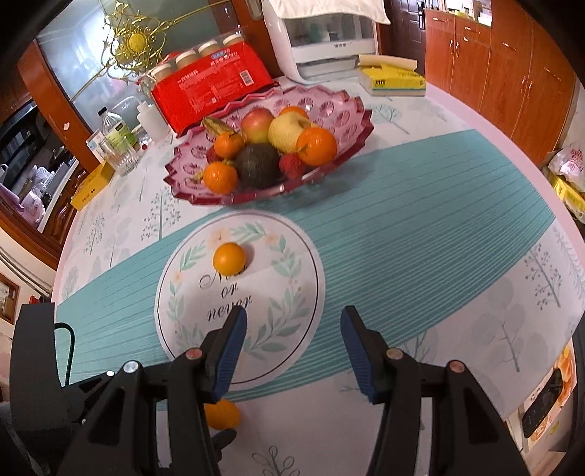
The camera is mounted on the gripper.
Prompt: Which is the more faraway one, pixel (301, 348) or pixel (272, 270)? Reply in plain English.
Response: Pixel (272, 270), I'd say.

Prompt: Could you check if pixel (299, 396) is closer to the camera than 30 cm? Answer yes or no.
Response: yes

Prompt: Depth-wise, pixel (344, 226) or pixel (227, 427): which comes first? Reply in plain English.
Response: Pixel (227, 427) is nearer.

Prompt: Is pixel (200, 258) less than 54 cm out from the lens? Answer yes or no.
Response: yes

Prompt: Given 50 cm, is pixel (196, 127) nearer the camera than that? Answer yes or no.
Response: yes

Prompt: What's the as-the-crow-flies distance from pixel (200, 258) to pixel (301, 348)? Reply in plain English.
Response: Just about 15.7 cm.

